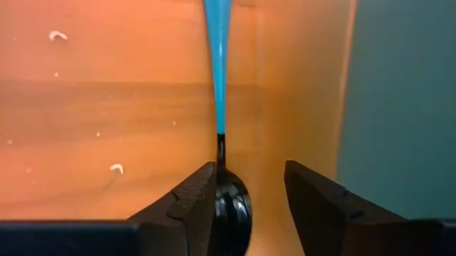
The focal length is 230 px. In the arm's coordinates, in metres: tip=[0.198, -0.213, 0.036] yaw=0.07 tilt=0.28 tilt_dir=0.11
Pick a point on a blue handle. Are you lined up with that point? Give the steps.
Blue handle: at (216, 71)
Spot straight below the gripper: (225, 136)
Offset right in the picture ≈ -0.005 m
Offset up in the picture ≈ 0.042 m
Picture right, in the arm's axes = (cos(yaw), sin(yaw)) = (cos(0.07), sin(0.07)) = (0.998, 0.070)
Picture up, in the arm's axes = (-sin(yaw), cos(yaw)) = (-0.070, 0.998)
Move = offset right × picture right + offset up × picture up = -0.005 × (0.998, 0.070) + 0.042 × (-0.070, 0.998) = (-0.008, 0.042) m
Target = tip + move = (0.198, -0.213) + (-0.008, 0.042) = (0.190, -0.171) m
Length of the move = √((-0.008)² + 0.042²) = 0.043 m
Lined up (within 0.02 m)? 0.043 ≥ 0.02, so no
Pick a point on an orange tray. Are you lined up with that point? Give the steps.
Orange tray: at (107, 107)
Spot straight below the gripper: (225, 136)
Offset right in the picture ≈ -0.067 m
Offset up in the picture ≈ 0.026 m
Picture right, in the arm's axes = (cos(yaw), sin(yaw)) = (cos(0.07), sin(0.07)) = (0.998, 0.070)
Picture up, in the arm's axes = (-sin(yaw), cos(yaw)) = (-0.070, 0.998)
Move = offset right × picture right + offset up × picture up = -0.067 × (0.998, 0.070) + 0.026 × (-0.070, 0.998) = (-0.069, 0.021) m
Target = tip + move = (0.198, -0.213) + (-0.069, 0.021) = (0.129, -0.192) m
Length of the move = √((-0.069)² + 0.021²) = 0.072 m
Lined up (within 0.02 m)? 0.072 ≥ 0.02, so no
